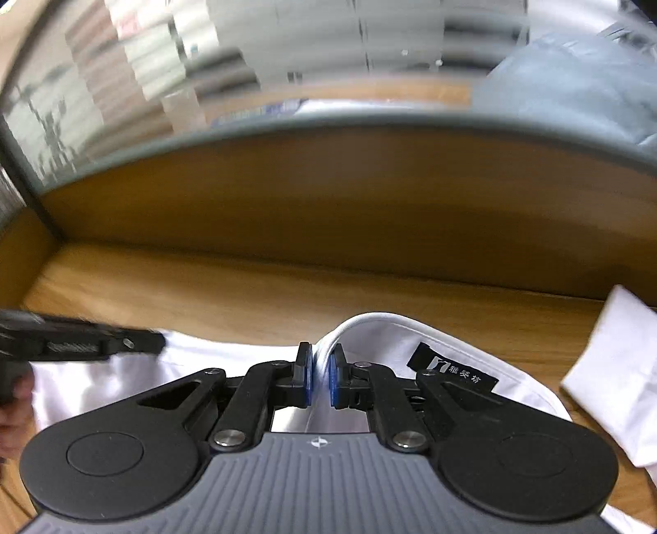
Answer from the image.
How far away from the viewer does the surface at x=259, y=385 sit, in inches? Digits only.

3.2

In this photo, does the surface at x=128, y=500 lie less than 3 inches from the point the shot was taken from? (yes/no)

yes

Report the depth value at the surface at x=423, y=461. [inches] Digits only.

1.9

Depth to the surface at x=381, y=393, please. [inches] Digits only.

3.1

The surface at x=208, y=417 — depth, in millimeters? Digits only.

66

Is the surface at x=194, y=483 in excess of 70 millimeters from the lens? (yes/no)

no

